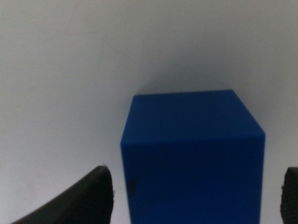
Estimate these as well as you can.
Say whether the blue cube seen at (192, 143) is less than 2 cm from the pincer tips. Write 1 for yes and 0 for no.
0

